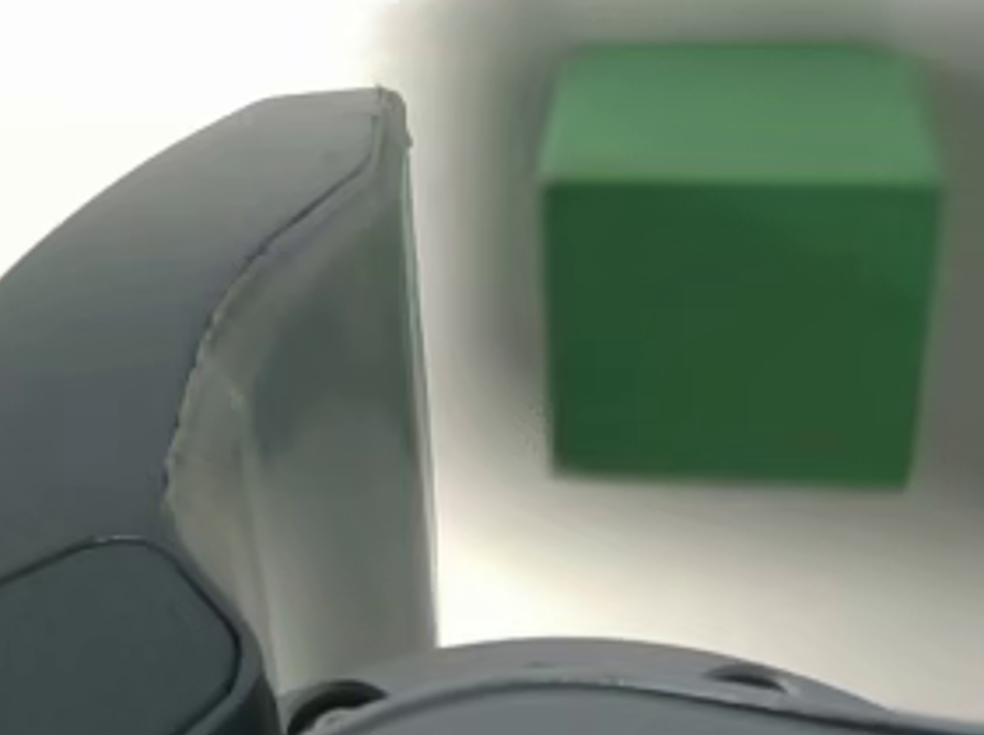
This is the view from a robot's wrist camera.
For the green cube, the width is 4.0 cm.
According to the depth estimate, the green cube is 14.3 cm from the camera.
